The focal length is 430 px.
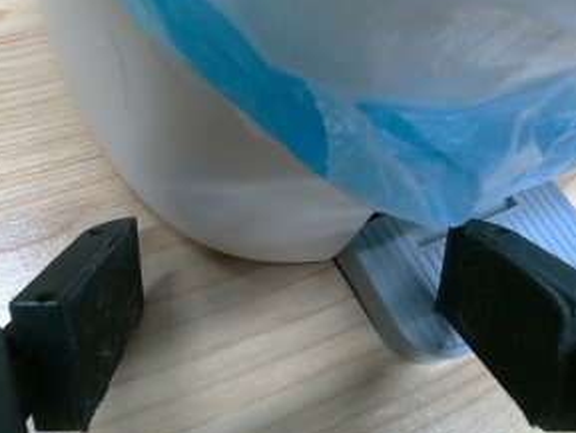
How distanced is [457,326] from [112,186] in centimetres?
9.1

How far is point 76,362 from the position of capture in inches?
2.33

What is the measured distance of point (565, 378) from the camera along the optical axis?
0.218 ft

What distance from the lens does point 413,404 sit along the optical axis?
10.4 centimetres

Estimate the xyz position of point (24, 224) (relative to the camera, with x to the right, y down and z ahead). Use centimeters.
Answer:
(-6.7, 0.2, 10.4)

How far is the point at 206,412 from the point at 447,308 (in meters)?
0.06

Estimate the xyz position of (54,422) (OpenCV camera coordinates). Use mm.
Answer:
(-34, 30, 60)

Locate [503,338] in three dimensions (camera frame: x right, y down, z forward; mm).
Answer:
(37, 21, 78)

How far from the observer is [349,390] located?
0.334 ft

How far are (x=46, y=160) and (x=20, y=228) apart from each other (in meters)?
0.02

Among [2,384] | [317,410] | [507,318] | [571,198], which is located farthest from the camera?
[571,198]

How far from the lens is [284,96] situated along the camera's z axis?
4.6cm

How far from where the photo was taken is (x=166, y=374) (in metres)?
0.09

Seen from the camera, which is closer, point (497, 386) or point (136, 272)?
point (136, 272)

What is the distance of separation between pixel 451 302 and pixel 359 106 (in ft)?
0.18

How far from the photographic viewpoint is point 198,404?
0.09m

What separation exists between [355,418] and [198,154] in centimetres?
6.9

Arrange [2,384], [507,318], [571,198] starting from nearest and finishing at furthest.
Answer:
1. [2,384]
2. [507,318]
3. [571,198]

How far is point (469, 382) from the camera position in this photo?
0.11 m

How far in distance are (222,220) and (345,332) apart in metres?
0.04

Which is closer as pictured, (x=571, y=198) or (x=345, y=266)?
(x=345, y=266)

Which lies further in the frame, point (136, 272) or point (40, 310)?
point (136, 272)

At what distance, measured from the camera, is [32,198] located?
0.11m
